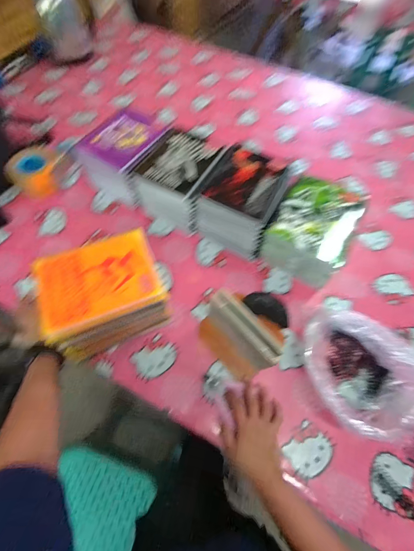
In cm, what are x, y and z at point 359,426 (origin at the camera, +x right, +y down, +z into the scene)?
(23.2, 23.0, 38.3)

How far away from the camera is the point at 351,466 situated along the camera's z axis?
1.416 ft

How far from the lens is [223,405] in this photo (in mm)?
458

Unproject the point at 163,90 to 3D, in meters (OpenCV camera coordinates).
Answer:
(-0.153, -0.657, 0.889)

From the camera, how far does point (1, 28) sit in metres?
1.036

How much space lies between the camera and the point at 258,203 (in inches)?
20.93

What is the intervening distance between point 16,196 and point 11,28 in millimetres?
983

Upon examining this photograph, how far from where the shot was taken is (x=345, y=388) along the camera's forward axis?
1.591ft

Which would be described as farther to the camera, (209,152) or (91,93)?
(91,93)

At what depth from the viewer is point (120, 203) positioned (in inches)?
26.07

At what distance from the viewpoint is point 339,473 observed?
428mm

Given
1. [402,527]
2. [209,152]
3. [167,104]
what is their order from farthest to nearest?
[167,104] → [209,152] → [402,527]

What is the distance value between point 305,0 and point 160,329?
2191mm

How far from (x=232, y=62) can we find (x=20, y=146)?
830 mm

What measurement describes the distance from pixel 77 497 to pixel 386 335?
0.757m

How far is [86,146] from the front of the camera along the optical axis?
24.26 inches

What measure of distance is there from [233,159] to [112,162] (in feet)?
0.976

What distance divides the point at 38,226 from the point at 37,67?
77.8 centimetres

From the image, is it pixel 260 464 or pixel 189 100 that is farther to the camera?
pixel 189 100

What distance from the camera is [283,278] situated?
576mm

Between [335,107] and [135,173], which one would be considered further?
[335,107]

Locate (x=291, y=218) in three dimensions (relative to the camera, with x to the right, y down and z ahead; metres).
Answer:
(0.174, -0.118, 0.521)

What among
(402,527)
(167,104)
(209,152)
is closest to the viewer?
(402,527)
